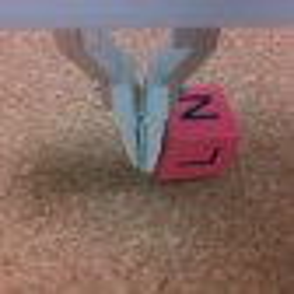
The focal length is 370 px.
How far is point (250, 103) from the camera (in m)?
0.226
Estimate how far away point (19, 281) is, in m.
0.167
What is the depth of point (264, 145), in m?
0.207
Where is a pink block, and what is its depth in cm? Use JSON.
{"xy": [201, 134], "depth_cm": 17.3}
